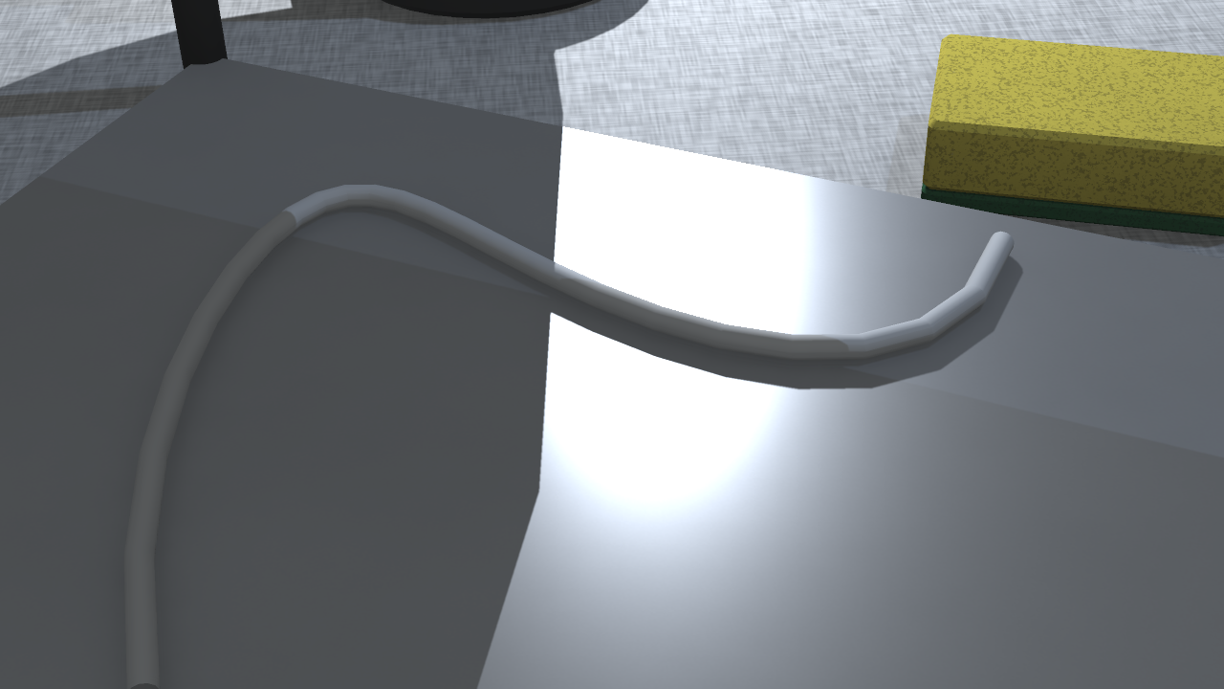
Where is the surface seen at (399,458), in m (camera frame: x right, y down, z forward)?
(-0.053, 0.028, 0.429)

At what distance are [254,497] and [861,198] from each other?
0.685 feet

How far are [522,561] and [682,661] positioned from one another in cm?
4.8

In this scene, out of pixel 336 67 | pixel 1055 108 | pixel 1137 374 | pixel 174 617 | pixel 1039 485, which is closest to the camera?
pixel 174 617

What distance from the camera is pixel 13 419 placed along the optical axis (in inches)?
17.51

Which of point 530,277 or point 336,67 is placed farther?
point 336,67

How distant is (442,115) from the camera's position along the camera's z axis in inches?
22.48

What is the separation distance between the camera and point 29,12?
0.674m

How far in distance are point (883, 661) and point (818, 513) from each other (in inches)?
1.91

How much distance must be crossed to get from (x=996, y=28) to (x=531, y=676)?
372 millimetres

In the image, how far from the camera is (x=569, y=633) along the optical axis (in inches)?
14.97

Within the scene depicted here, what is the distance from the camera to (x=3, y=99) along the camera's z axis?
2.024ft

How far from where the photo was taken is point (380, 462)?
42.8 cm

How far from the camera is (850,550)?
0.400 metres

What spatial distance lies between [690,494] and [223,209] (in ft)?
0.626

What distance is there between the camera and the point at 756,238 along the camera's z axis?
0.507 m

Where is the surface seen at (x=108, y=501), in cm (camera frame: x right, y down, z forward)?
(-12.1, 3.8, 41.8)

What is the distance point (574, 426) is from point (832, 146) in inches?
7.27

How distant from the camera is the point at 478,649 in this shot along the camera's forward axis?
37.7cm

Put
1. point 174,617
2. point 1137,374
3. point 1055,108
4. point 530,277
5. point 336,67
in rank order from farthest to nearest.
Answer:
point 336,67 > point 1055,108 > point 530,277 > point 1137,374 > point 174,617

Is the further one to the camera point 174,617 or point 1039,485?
point 1039,485

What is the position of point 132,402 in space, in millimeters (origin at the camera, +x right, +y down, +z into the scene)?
(-124, 15, 450)
